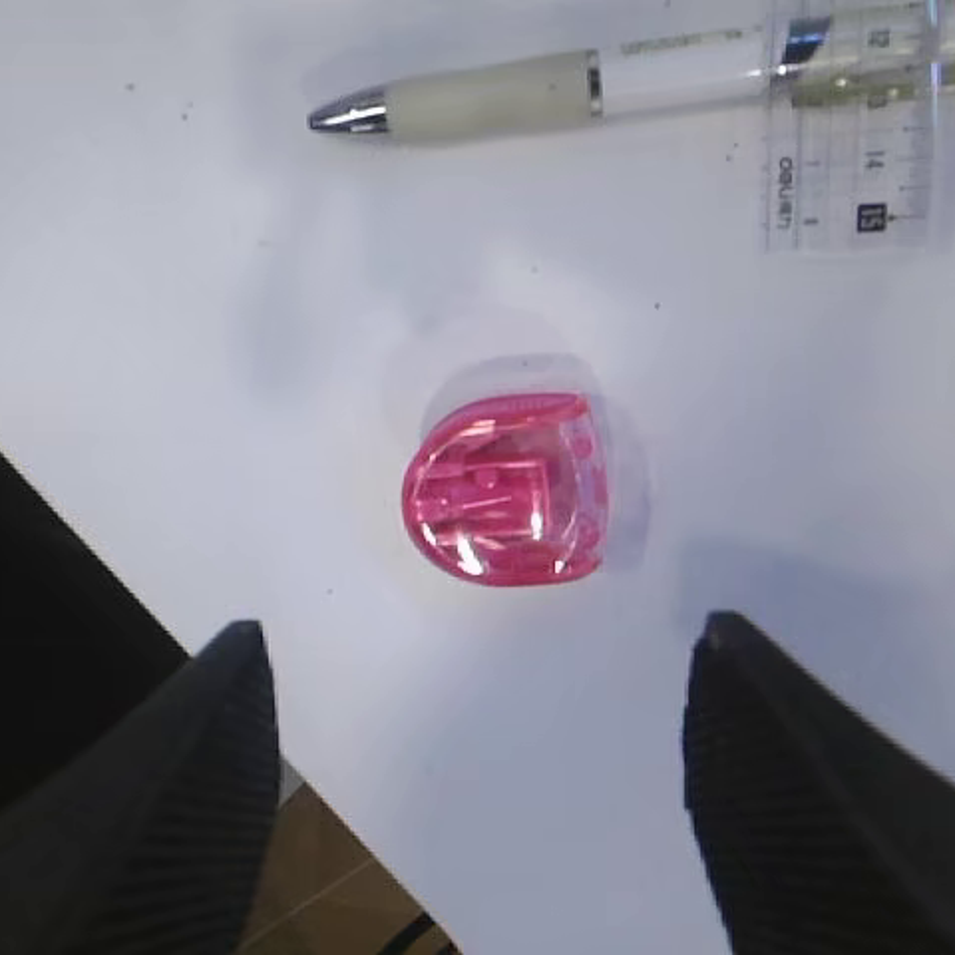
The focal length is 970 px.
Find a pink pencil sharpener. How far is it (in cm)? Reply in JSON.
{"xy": [504, 490], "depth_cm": 19.1}
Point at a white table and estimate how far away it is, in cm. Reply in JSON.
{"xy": [144, 259], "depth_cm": 20.6}
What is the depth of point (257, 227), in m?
0.201
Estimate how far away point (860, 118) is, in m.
0.177
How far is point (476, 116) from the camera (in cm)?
18.4
